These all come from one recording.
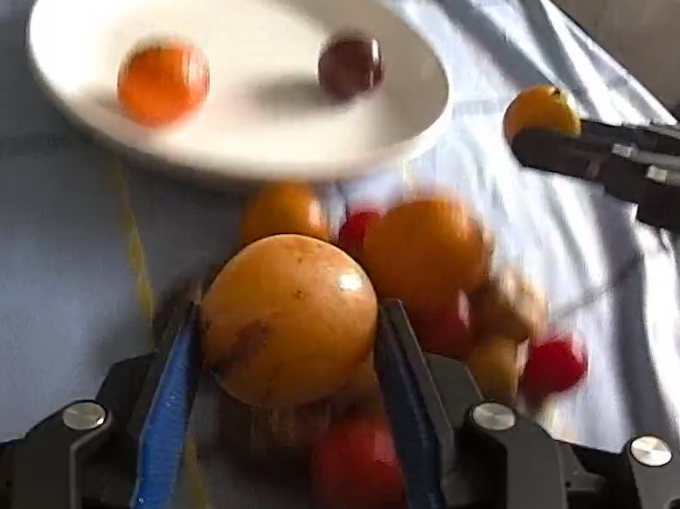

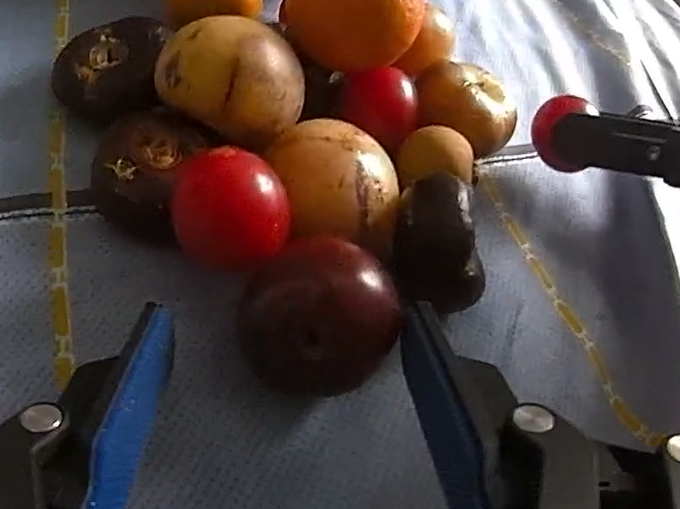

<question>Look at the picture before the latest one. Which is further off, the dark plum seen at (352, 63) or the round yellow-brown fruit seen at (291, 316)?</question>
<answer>the dark plum</answer>
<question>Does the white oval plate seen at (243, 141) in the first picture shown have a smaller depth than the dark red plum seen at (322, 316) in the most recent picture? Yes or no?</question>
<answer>no</answer>
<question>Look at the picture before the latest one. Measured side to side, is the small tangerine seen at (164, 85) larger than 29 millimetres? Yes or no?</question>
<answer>yes</answer>
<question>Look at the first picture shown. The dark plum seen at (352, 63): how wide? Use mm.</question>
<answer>39 millimetres</answer>
